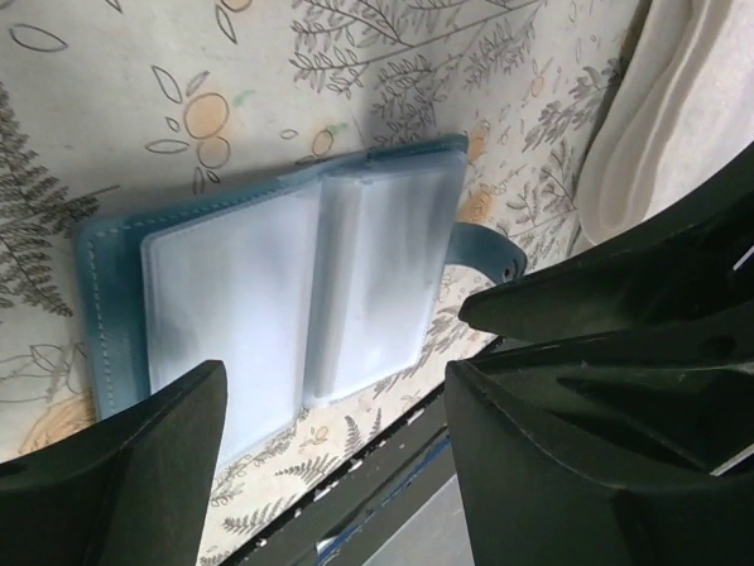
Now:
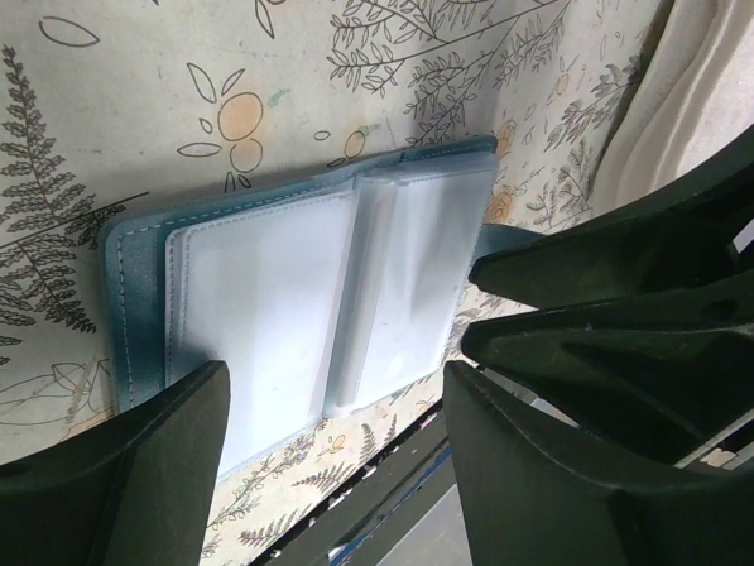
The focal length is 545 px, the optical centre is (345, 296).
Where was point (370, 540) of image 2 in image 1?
[360, 533]
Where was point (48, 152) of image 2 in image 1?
[22, 147]
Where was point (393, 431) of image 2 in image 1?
[378, 425]
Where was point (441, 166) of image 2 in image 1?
[408, 165]
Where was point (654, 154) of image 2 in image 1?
[635, 154]
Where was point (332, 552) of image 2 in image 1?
[321, 544]
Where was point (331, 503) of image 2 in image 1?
[317, 494]
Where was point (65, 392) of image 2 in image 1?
[43, 372]
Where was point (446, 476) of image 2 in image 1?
[438, 473]
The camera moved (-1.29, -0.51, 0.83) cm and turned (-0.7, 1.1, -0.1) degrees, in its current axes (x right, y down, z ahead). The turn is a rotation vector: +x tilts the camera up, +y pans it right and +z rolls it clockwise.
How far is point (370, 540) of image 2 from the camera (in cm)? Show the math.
Same point in image 1: (360, 533)
Lens distortion: small
With the camera's turn undone = (360, 533) rotated by (0.7, -1.1, 0.1) degrees = (349, 525)
Parallax in x = 349 - 370 = -21 px
Pixels from centre = 349 - 345 = 4 px
Depth = (focal length · move right - pixels from centre · move ahead) / parallax = (545 · (-1.29) - 4 · 0.83) / (-21) = (-703.05 - 3.32) / (-21) = -706.37 / (-21) = 33.6 cm
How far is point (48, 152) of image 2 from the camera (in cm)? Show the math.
Same point in image 1: (22, 147)
Lens distortion: small
With the camera's turn undone = (22, 147) rotated by (0.7, -1.1, 0.1) degrees = (7, 137)
Parallax in x = 7 - 48 = -41 px
Pixels from centre = 7 - 345 = -338 px
Depth = (focal length · move right - pixels from centre · move ahead) / parallax = (545 · (-1.29) - (-338) · 0.83) / (-41) = (-703.05 - (-280.54)) / (-41) = -422.51 / (-41) = 10.3 cm
